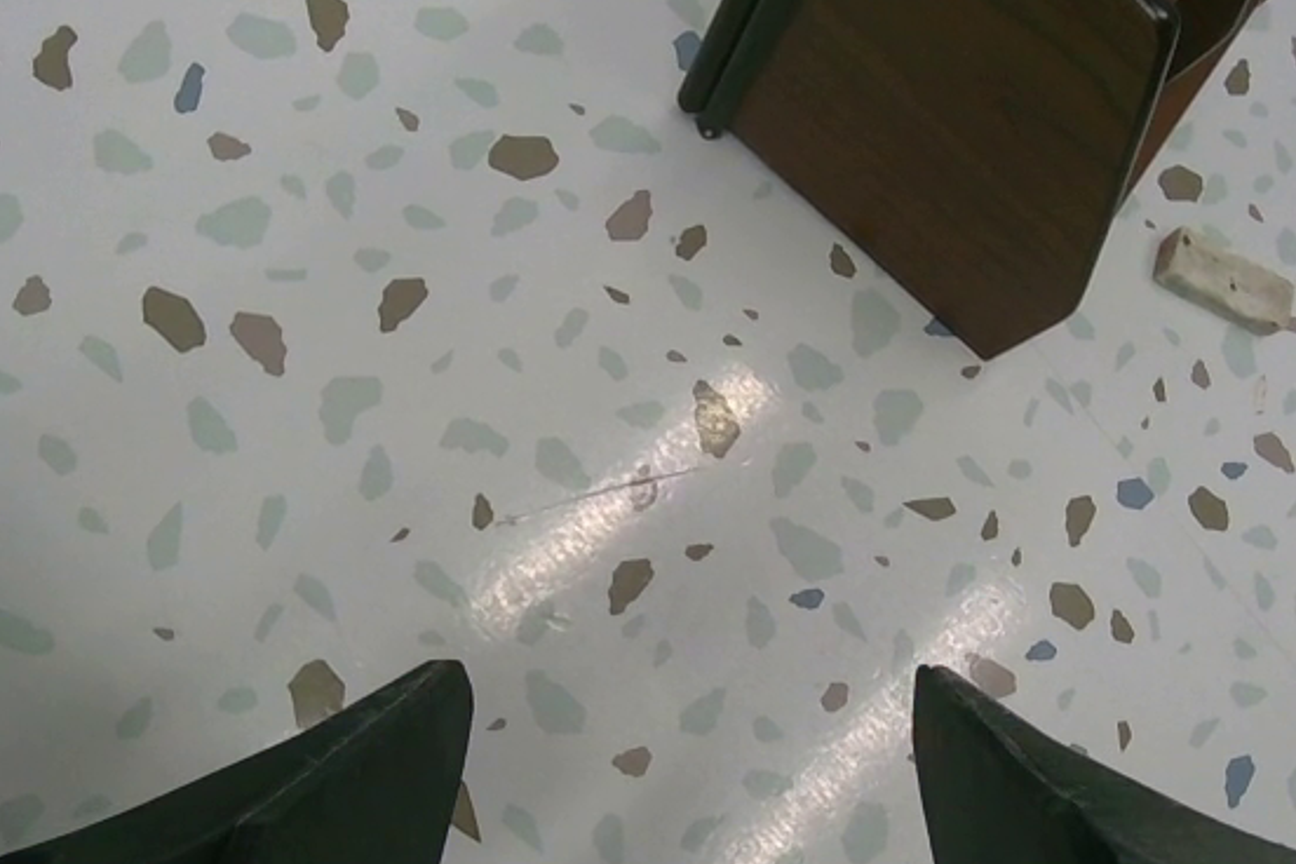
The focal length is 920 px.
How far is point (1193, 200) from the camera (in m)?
0.36
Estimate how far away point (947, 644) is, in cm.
30.0
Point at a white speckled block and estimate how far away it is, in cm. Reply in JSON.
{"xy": [1200, 271], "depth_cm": 33.8}
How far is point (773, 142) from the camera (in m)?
0.29
